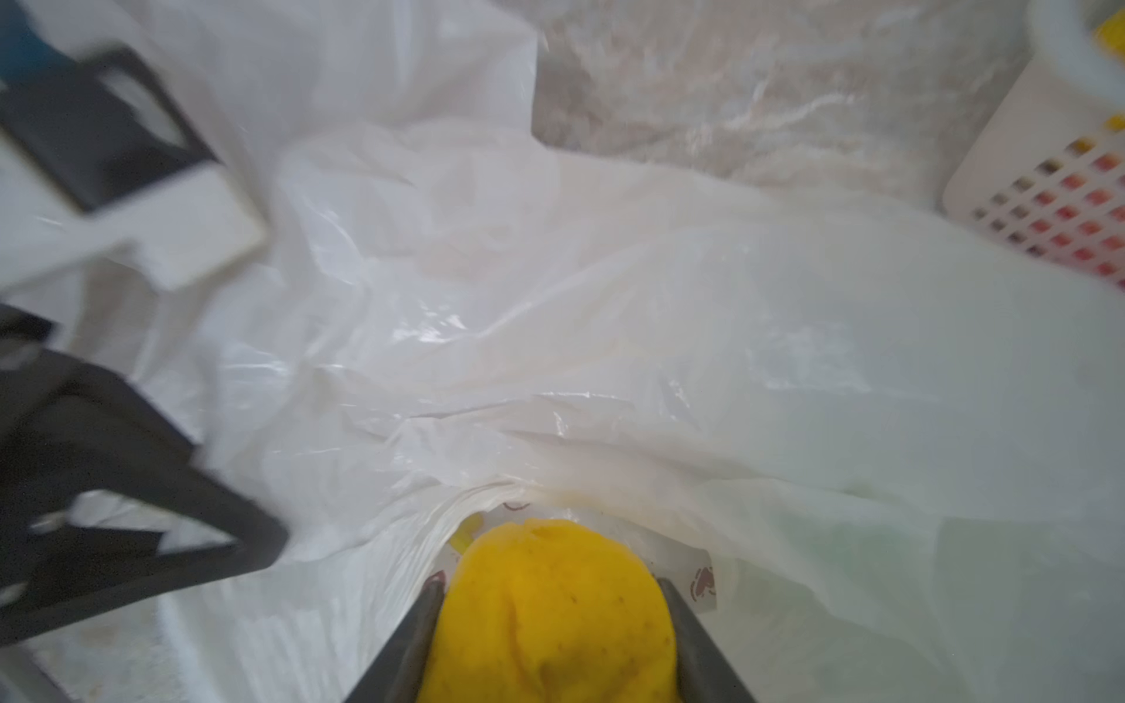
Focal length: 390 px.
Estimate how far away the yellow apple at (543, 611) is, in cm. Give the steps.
Real size ≈ 4.3 cm
Opposite edges: (442, 611), (668, 611)
Size in pixels = 668 − 442 = 226 px
Distance = focal length × real size / size in pixels = 390 × 4.3 / 226 = 7.4 cm
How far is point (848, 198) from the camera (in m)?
0.246
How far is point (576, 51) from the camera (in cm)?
31.0
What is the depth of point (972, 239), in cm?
21.5
